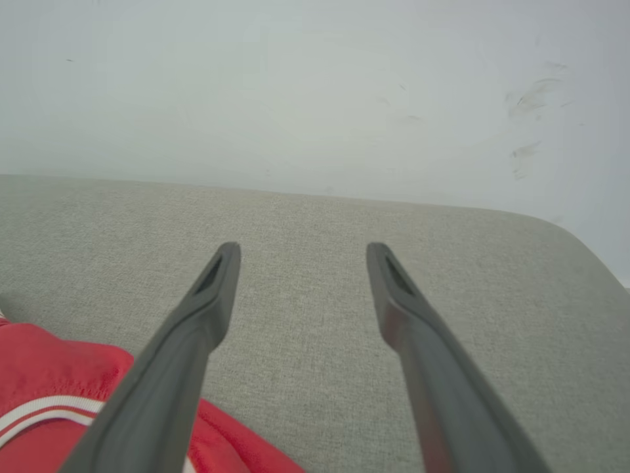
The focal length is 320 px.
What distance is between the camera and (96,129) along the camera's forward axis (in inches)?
25.52

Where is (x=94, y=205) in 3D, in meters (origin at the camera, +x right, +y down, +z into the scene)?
(-0.305, -0.042, 0.423)

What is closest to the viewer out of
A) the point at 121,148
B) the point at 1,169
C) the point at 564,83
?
the point at 564,83

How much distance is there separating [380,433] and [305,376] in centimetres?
6.3

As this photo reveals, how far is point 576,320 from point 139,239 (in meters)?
0.453

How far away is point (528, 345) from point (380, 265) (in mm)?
251

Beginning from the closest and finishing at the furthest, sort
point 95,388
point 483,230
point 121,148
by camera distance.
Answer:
point 95,388 → point 483,230 → point 121,148

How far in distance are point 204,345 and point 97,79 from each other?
725 mm

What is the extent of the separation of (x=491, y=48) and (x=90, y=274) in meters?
0.630

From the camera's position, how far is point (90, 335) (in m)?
0.256

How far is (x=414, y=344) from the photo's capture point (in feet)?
0.249

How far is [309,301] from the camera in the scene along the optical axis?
0.294m

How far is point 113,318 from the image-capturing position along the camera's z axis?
0.269 meters

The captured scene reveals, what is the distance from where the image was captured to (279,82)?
0.558 m

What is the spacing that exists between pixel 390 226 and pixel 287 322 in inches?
7.61

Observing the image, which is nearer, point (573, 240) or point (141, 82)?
point (573, 240)

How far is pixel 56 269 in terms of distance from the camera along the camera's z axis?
1.034ft

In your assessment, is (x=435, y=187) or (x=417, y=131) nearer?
(x=417, y=131)

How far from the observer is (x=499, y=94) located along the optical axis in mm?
533

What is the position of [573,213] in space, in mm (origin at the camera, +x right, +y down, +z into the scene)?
(511, -46, 643)

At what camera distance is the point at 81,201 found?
1.436 feet

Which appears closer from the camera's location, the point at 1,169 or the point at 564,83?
the point at 564,83

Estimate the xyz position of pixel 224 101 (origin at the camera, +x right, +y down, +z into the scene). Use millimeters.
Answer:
(-169, -253, 587)
